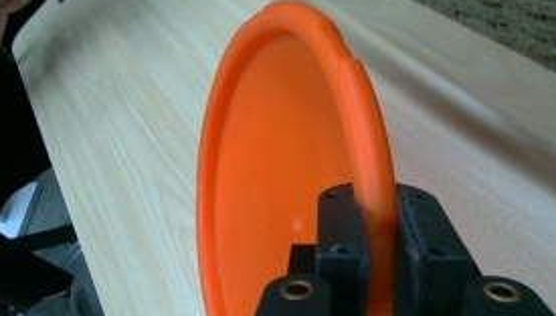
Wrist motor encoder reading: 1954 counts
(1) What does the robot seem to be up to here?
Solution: It seems to be gripping a round orange dish by its rim over a table.
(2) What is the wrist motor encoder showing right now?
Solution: 1954 counts
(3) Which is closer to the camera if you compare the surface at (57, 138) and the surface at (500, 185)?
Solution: surface at (500, 185)
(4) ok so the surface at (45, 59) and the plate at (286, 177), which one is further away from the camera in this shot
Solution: surface at (45, 59)
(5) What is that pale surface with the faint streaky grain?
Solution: It looks like a light wood-grain tabletop.
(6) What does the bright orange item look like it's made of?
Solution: It looks like it's made of smooth plastic.
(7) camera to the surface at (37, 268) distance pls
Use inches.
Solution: 20.6
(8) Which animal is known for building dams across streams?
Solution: The beaver
